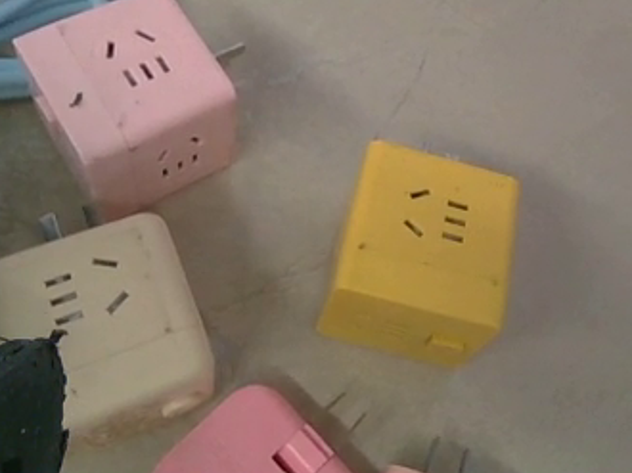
To bring the yellow socket cube located at <424, 263> horizontally closer to the white plug, is moving it leftward in the image the wrong way?
a. yes
b. no
Answer: b. no
If you removed whichever of the yellow socket cube located at <424, 263> or the white plug is further right in the image, which would remain?
a. the yellow socket cube
b. the white plug
Answer: b. the white plug
